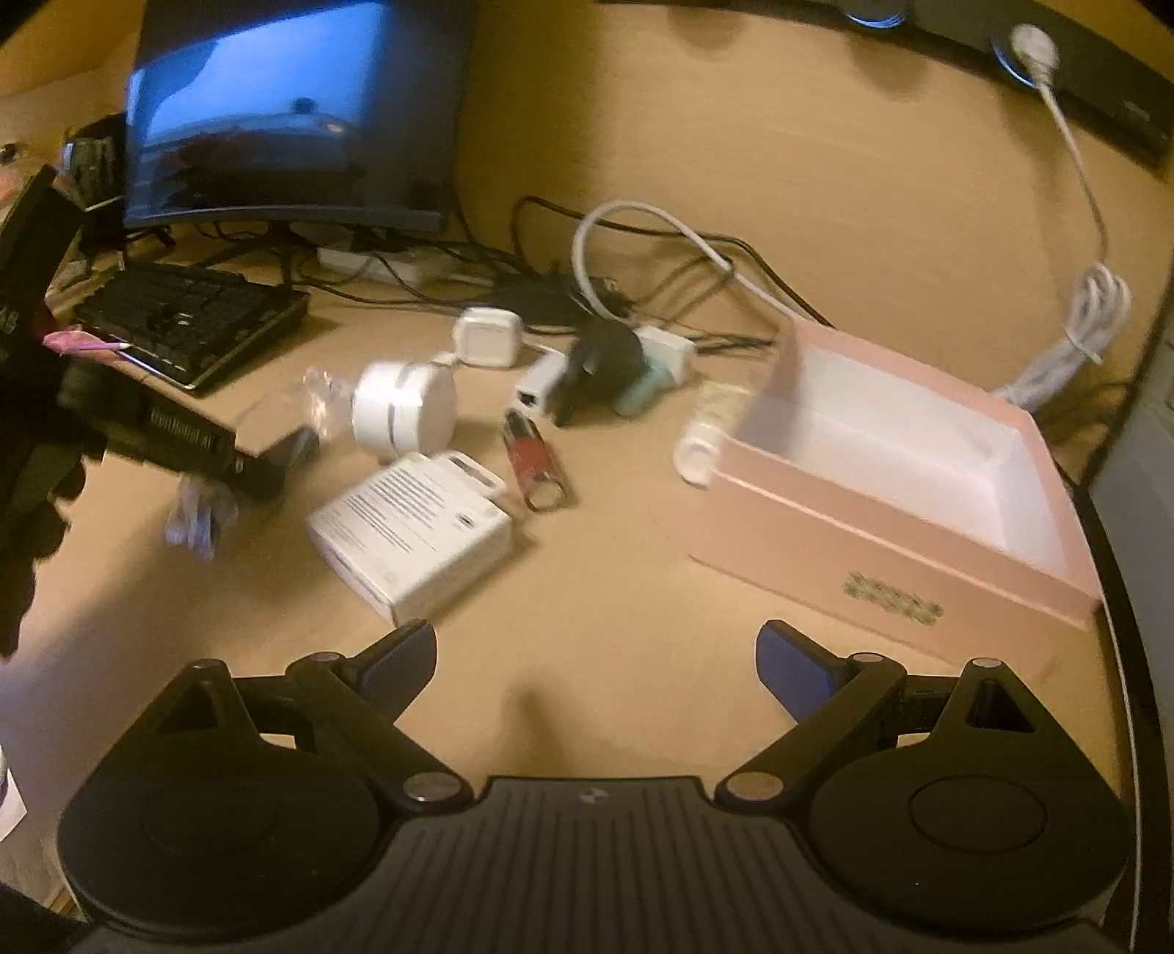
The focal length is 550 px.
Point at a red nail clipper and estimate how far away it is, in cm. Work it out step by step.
Position in the image: (533, 462)
Edges: (511, 467), (554, 451)
Size in pixels = √((554 - 511)² + (467 - 451)²) = 46 px
Actual size ≈ 2.5 cm
Distance from the camera = focal length × actual size / size in pixels = 550 × 2.5 / 46 = 29.9 cm
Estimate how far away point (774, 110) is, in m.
0.338
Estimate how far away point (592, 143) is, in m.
0.422
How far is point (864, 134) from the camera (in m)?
0.315
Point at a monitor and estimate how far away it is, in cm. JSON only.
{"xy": [293, 118], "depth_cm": 37.8}
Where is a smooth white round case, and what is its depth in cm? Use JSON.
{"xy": [403, 406], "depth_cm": 26.1}
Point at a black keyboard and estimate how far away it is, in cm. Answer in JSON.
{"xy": [190, 315], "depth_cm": 37.6}
